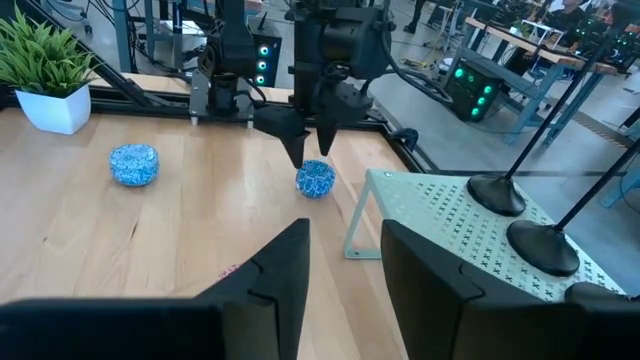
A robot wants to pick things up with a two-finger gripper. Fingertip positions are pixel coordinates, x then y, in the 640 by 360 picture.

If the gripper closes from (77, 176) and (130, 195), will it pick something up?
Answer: No

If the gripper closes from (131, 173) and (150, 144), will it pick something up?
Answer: No

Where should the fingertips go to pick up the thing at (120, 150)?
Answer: [[102, 176], [167, 169]]

